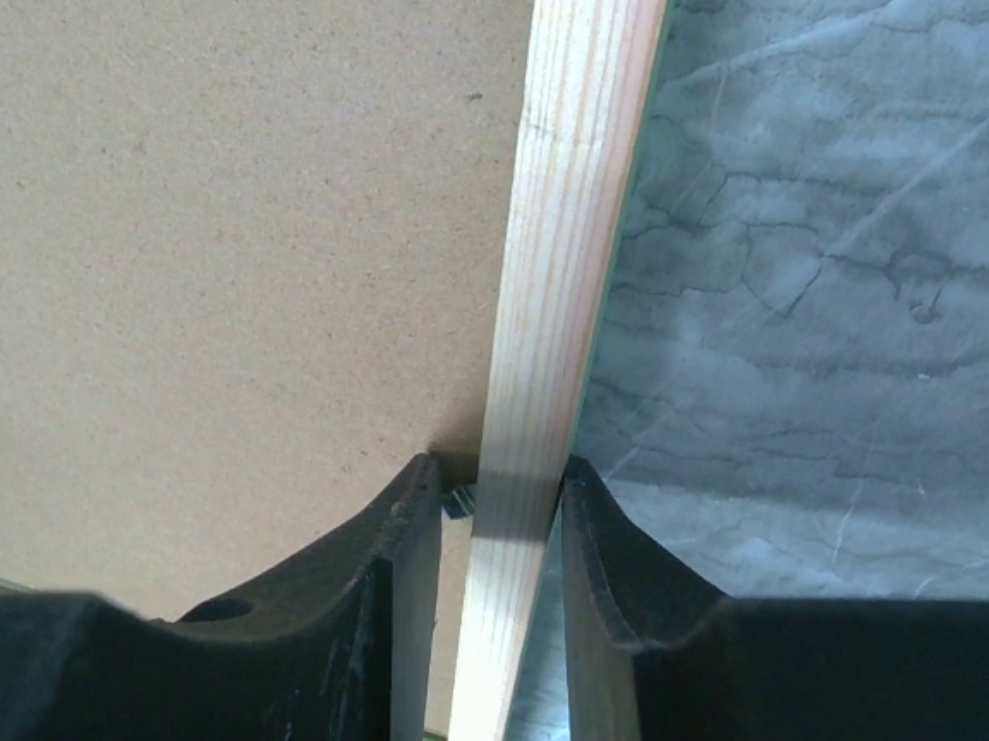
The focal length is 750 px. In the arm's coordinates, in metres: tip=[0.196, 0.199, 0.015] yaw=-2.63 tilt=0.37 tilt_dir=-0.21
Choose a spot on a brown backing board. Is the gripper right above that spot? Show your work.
Brown backing board: at (151, 175)
Going straight down, the gripper lands at: (503, 470)
Error right in the picture ≈ -0.060 m
Error up in the picture ≈ 0.057 m
Picture right, in the arm's axes = (cos(yaw), sin(yaw)) = (cos(-2.63), sin(-2.63)) = (-0.872, -0.490)
Picture up, in the arm's axes = (-sin(yaw), cos(yaw)) = (0.490, -0.872)
Move = error right * picture right + error up * picture up = -0.060 * (-0.872, -0.490) + 0.057 * (0.490, -0.872) = (0.080, -0.020) m
New position = tip + move = (0.196, 0.199) + (0.080, -0.020) = (0.276, 0.179) m
Distance to move = sqrt(0.080^2 + (-0.020)^2) = 0.082 m
Lined up (within 0.02 m)? 0.082 >= 0.02, so no
